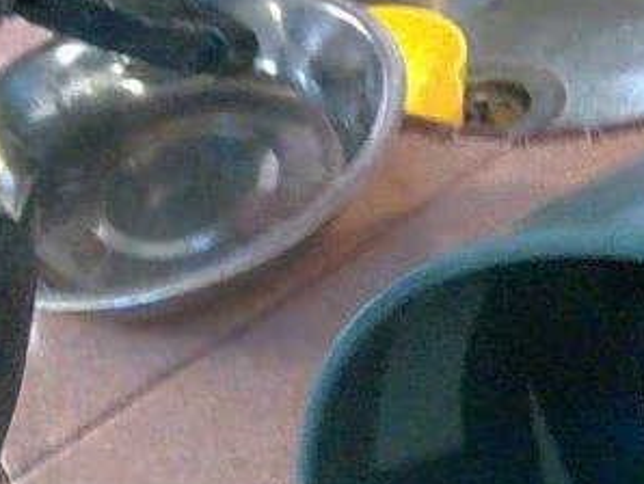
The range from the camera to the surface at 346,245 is 240 millimeters.
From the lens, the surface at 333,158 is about 256 millimeters away.
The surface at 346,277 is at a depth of 231 millimeters.
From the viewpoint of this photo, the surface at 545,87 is 527 millimeters away.
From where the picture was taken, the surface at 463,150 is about 256 millimeters away.
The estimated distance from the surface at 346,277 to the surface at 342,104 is 60 millimeters.
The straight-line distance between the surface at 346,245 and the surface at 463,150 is 47 millimeters.
